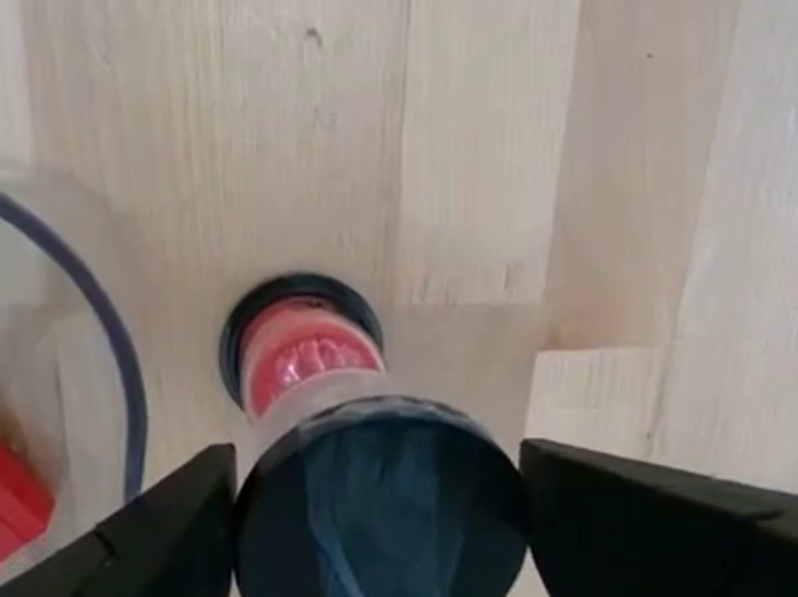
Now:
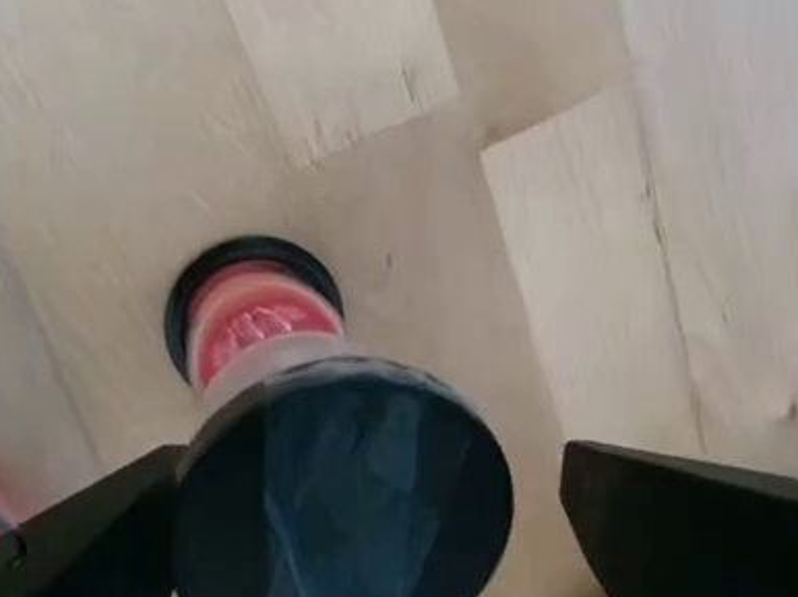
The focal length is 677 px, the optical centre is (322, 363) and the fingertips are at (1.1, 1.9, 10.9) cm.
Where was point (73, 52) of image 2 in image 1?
[270, 143]
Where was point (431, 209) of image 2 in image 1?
[481, 379]
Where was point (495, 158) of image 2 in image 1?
[547, 361]
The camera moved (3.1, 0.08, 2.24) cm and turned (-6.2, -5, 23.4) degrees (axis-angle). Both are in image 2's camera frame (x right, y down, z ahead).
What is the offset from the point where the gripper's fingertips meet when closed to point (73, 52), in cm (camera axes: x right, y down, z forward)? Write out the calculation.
In image 1: (270, 143)
Lens distortion: small
With the camera's turn undone = (270, 143) rotated by (6.2, 5, -23.4) degrees = (226, 92)
Disparity in x = 226 - 73 = 153 px
Pixels from centre = 226 - 322 = -96 px
Depth = (focal length * move right - pixels from centre * move ahead) / disparity = (677 * 3.1 - (-96) * 2.24) / 153 = (2098.7 - (-215.04)) / 153 = 2313.74 / 153 = 15.1 cm
Right of the camera = (x - centre x) * depth / focal length = (73 - 322) * 15.1 / 677 = -5.6 cm
Down from the camera = (y - centre y) * depth / focal length = (52 - 363) * 15.1 / 677 = -6.9 cm
From the fingertips = (right, down, depth) - fingertips = (-5.6, -6.9, 15.1) - (1.1, 1.9, 10.9) = (-6.7, -8.8, 4.2) cm
Between the fingers? no
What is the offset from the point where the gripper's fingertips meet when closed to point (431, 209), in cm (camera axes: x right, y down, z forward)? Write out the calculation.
In image 1: (481, 379)
Lens distortion: small
With the camera's turn undone = (481, 379) rotated by (6.2, 5, -23.4) degrees = (523, 228)
Disparity in x = 523 - 431 = 92 px
Pixels from centre = 523 - 322 = 201 px
Depth = (focal length * move right - pixels from centre * move ahead) / disparity = (677 * 3.1 - 201 * 2.24) / 92 = (2098.7 - 450.24) / 92 = 1648.46 / 92 = 17.9 cm
Right of the camera = (x - centre x) * depth / focal length = (431 - 322) * 17.9 / 677 = 2.9 cm
Down from the camera = (y - centre y) * depth / focal length = (209 - 363) * 17.9 / 677 = -4.1 cm
From the fingertips = (right, down, depth) - fingertips = (2.9, -4.1, 17.9) - (1.1, 1.9, 10.9) = (1.8, -6.0, 7.0) cm
Between the fingers? no
